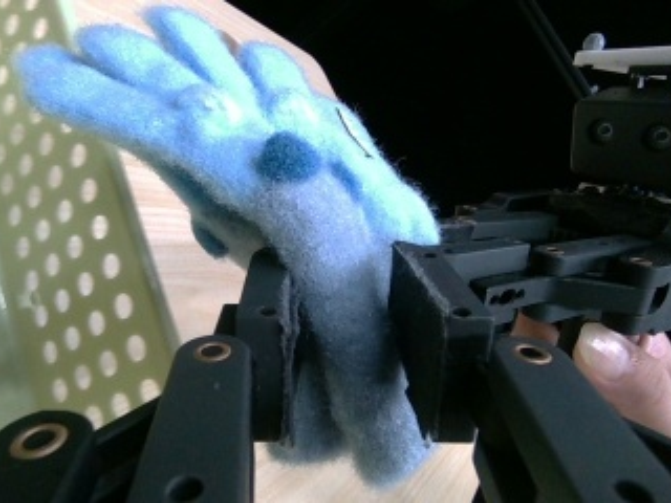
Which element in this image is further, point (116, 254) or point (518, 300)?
point (116, 254)

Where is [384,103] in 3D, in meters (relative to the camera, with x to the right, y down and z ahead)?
(0.144, -0.441, 1.368)

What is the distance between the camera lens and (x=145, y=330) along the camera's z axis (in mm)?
146

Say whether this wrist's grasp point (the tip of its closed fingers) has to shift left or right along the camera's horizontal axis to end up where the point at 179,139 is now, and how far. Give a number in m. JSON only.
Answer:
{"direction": "left", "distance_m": 0.031}

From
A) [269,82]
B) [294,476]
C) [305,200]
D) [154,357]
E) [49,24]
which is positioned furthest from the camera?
[294,476]

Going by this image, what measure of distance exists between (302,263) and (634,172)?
0.152m

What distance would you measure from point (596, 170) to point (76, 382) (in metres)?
0.216

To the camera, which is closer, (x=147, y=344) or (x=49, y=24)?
(x=147, y=344)

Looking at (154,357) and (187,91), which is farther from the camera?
(154,357)

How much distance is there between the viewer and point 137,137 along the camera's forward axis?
8.3 cm

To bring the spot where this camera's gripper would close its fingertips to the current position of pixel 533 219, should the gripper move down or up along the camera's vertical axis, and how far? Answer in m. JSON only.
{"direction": "up", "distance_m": 0.020}

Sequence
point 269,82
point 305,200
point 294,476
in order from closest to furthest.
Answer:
point 305,200 < point 269,82 < point 294,476

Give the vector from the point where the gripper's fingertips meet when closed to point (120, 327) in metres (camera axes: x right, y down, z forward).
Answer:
(-0.075, 0.019, 0.037)

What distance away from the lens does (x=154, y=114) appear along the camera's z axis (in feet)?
0.276

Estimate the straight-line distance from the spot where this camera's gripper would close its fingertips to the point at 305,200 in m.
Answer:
0.033

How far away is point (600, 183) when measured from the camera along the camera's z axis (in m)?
0.192

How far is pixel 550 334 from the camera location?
177 mm

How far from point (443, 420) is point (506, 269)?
0.069 m

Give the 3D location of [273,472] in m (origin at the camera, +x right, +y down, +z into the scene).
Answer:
(-0.036, 0.129, 0.262)

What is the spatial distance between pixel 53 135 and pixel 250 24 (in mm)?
449

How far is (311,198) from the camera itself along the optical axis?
87 mm

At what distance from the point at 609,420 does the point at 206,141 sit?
0.246ft

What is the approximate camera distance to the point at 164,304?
14.9 centimetres

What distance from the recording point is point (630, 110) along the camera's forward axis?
6.82 inches

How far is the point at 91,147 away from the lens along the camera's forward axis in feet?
0.524

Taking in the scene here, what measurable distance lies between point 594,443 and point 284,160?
66mm

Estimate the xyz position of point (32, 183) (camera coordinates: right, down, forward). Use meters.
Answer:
(-0.122, -0.028, 0.175)
